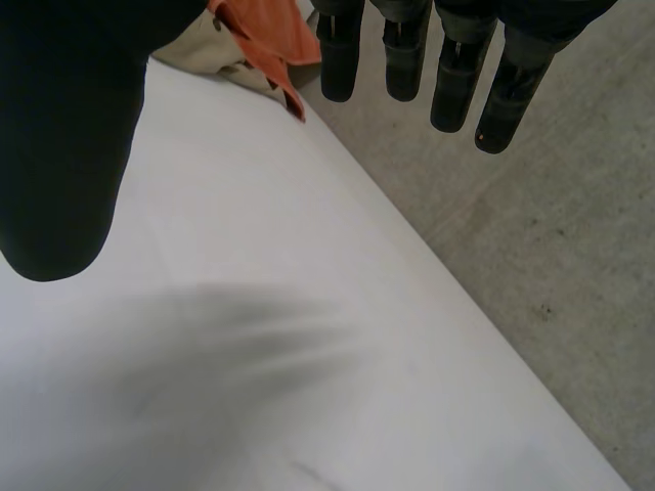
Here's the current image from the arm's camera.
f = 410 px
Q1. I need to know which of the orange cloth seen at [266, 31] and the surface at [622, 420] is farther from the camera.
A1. orange cloth seen at [266, 31]

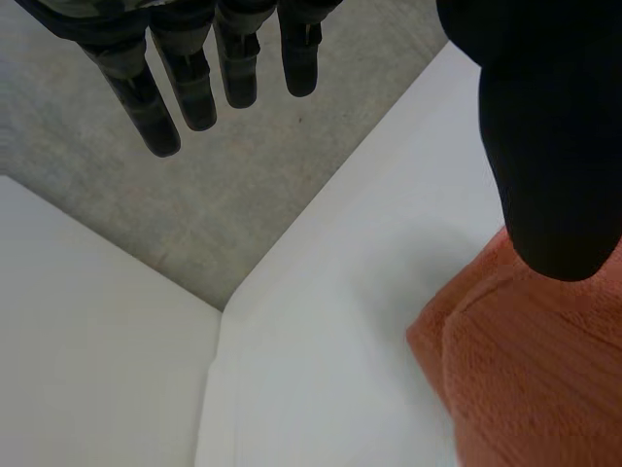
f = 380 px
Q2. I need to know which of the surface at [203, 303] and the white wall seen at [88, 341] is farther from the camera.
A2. surface at [203, 303]

